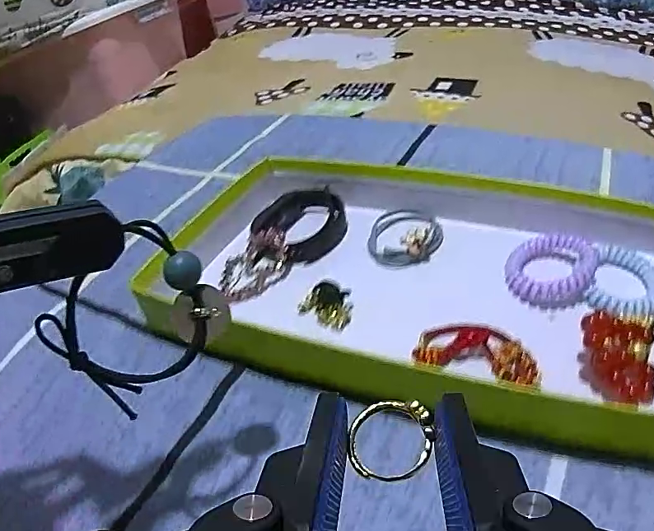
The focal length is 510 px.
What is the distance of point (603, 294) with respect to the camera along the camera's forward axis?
9.18 inches

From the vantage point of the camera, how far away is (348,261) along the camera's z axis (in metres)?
0.301

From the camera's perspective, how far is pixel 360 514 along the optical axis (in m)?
0.178

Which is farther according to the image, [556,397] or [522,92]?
[522,92]

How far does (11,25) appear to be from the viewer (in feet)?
2.936

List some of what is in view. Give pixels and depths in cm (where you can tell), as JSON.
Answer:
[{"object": "green tray", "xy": [473, 398]}, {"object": "black cord bracelet", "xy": [119, 332]}, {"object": "sheep-print sheet", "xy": [555, 76], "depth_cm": 72.8}, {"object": "grey hair tie", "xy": [403, 237]}, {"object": "gold ring", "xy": [388, 439]}, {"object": "black band", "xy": [308, 216]}]

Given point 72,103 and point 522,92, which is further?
point 72,103

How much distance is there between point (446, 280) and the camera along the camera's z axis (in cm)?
27.4

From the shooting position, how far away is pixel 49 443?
0.226 m

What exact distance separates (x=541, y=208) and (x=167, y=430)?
243 millimetres

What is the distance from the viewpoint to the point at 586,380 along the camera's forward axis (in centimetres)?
20.4

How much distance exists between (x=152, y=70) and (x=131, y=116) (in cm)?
39.5

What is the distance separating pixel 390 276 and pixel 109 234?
17.5 centimetres

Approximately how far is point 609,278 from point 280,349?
0.181 metres

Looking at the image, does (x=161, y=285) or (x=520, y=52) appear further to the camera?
(x=520, y=52)

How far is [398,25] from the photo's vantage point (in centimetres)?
107.5

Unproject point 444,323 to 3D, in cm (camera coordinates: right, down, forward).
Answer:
(5.9, 2.9, 24.9)

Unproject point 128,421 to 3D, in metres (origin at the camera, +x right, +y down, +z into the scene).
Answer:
(-0.100, 0.076, 0.231)
